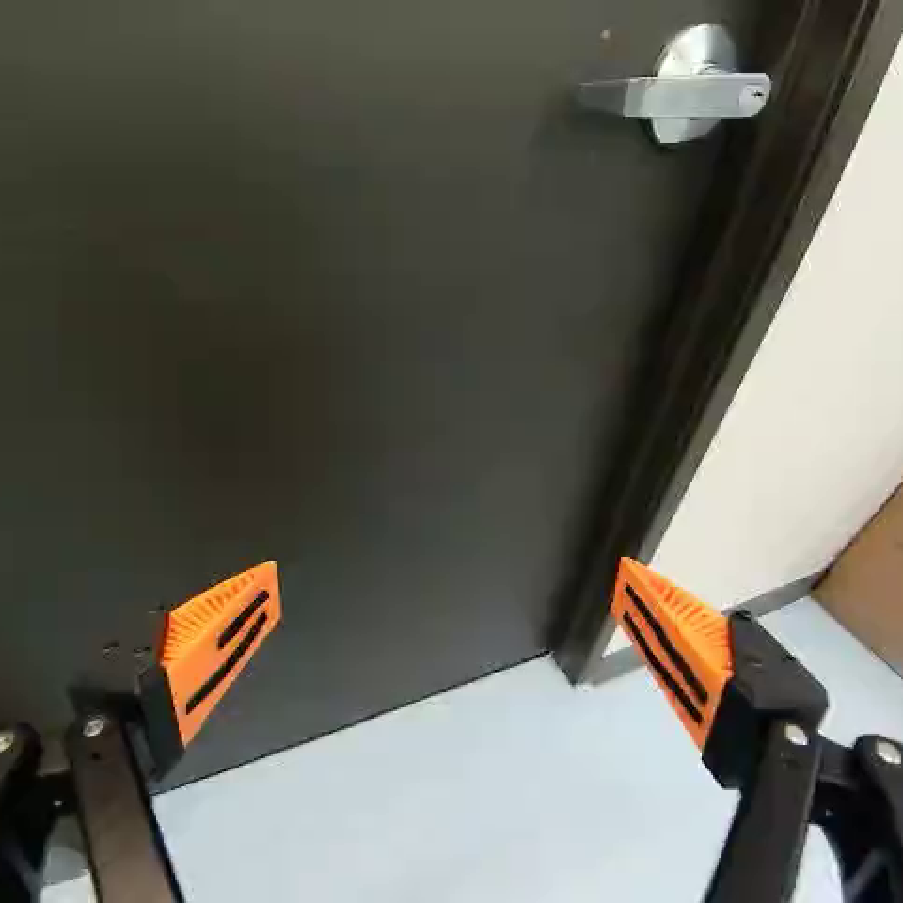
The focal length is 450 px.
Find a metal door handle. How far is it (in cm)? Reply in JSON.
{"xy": [693, 93], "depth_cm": 31.0}
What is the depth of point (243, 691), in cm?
68.9
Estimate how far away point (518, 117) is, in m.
0.343
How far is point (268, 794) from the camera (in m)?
0.768
